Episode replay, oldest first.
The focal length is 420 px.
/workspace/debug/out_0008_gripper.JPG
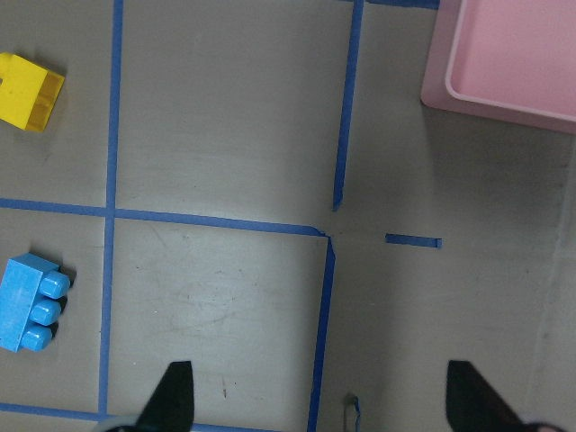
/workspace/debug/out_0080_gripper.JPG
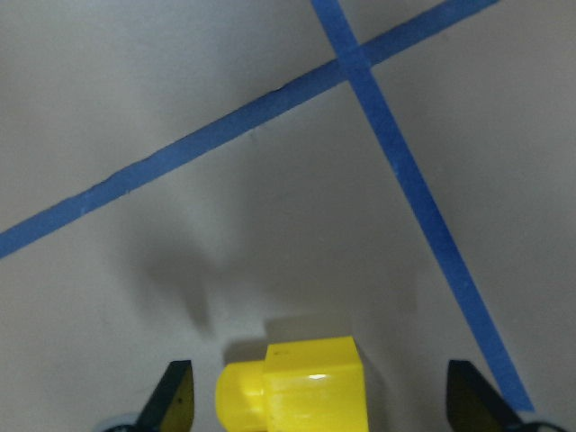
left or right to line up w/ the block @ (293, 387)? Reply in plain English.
Going by the photo, left.
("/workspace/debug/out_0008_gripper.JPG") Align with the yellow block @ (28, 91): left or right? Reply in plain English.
Left, no doubt.
